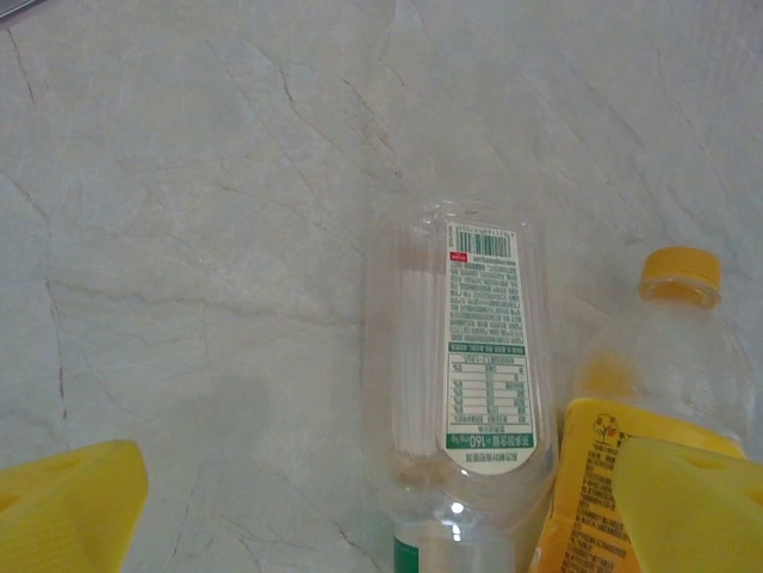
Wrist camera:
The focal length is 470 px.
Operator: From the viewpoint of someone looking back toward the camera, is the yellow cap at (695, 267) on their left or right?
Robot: left
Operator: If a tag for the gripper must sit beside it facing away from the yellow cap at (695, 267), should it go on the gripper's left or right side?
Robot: left
